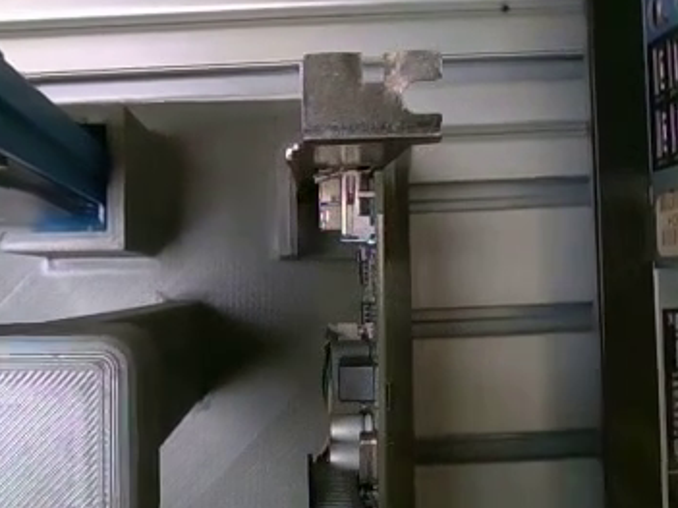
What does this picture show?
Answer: A computer expansion card with a metal bracket is seen edge-on among grey fixtures, with a ribbed metallic surface beside it and blue parts near the edges of the view.
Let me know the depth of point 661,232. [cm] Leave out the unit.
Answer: 22.0
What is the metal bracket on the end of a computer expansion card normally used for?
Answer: It secures the card to the computer's case.
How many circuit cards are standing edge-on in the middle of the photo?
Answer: Just one
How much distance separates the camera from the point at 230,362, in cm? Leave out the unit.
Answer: 23.1
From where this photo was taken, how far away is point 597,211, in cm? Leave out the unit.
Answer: 22.7
